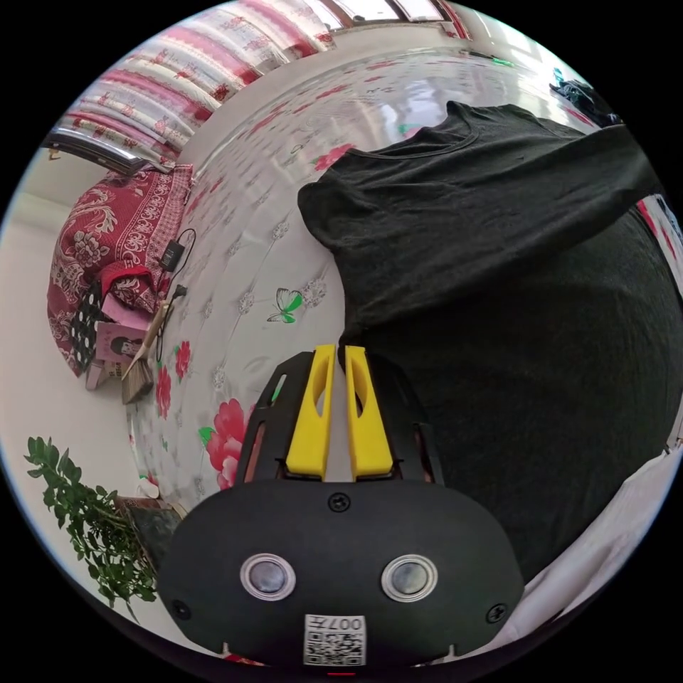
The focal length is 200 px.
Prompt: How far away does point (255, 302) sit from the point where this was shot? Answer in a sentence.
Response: The distance from the camera to point (255, 302) is 250 millimetres.

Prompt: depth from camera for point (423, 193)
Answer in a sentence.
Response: Seen from the camera, point (423, 193) lies at a depth of 168 millimetres.

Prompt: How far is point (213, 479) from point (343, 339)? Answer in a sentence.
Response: Between point (213, 479) and point (343, 339), the distance is 322 millimetres.

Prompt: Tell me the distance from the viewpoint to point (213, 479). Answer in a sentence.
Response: The photo places point (213, 479) at a depth of 246 millimetres.

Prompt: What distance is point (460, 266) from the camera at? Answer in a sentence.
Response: The distance from the camera to point (460, 266) is 139 millimetres.

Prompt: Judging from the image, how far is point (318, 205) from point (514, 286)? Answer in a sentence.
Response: The Euclidean distance from point (318, 205) to point (514, 286) measures 224 millimetres.

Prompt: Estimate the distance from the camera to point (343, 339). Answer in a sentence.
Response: Point (343, 339) lies at roughly 188 millimetres from the camera.

